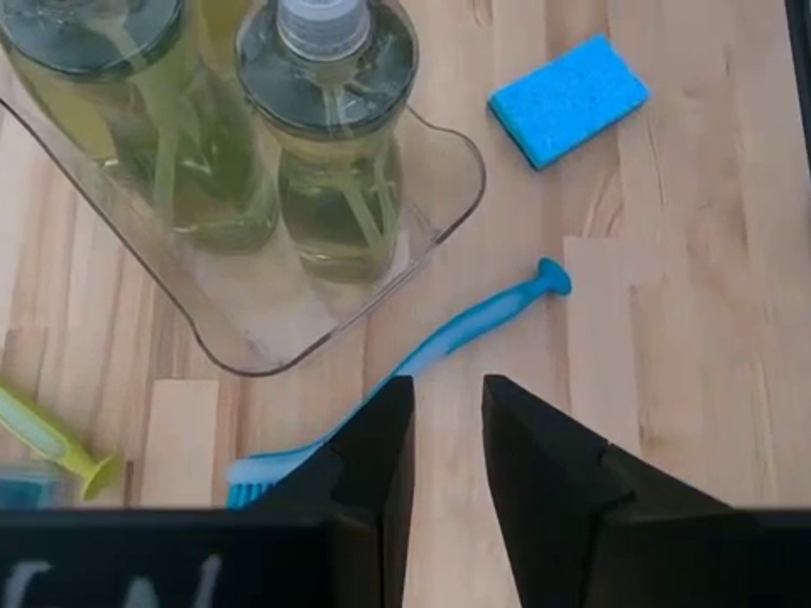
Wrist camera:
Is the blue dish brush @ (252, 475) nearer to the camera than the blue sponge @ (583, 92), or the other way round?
the blue dish brush
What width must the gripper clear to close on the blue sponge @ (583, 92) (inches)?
about 2.4 in
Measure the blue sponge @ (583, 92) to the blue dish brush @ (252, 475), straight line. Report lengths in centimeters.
about 34.4 cm
